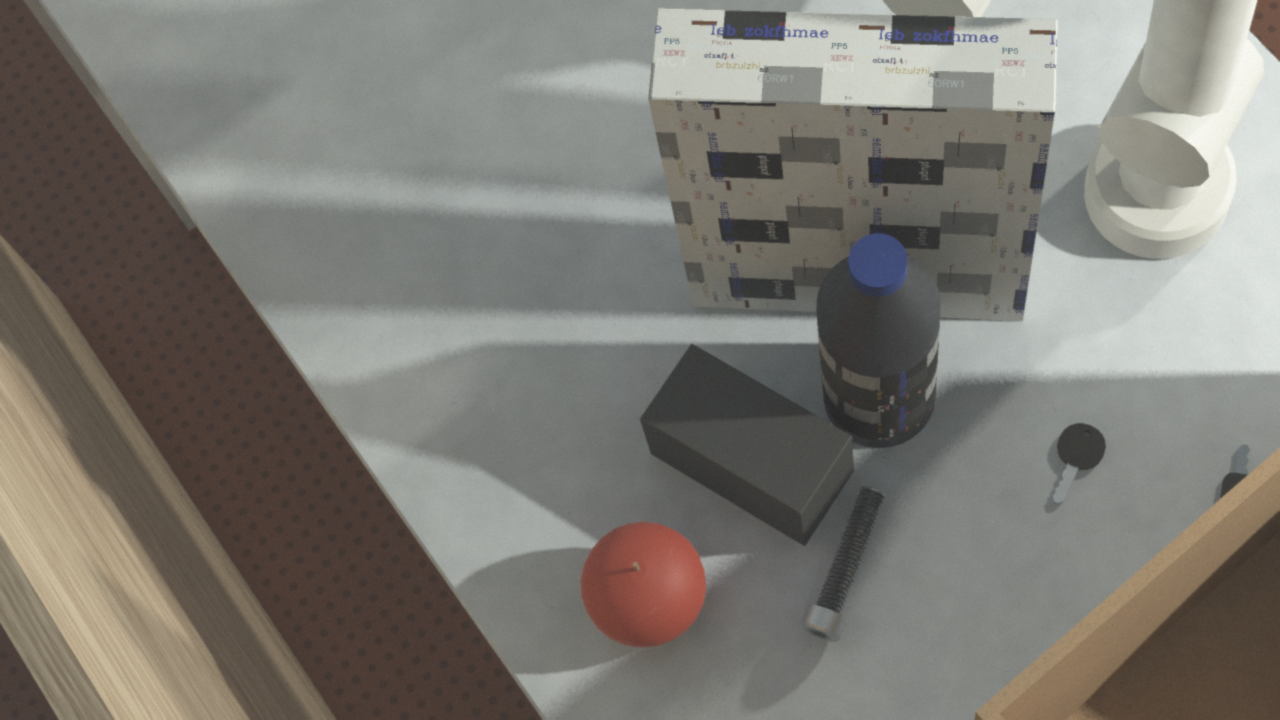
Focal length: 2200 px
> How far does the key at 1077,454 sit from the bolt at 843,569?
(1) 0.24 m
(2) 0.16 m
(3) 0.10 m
(2) 0.16 m
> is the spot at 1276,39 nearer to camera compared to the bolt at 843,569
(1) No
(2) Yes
(1) No
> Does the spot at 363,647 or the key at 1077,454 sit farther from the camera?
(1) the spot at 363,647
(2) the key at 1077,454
(1) the spot at 363,647
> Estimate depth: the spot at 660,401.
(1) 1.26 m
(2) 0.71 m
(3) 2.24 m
(1) 1.26 m
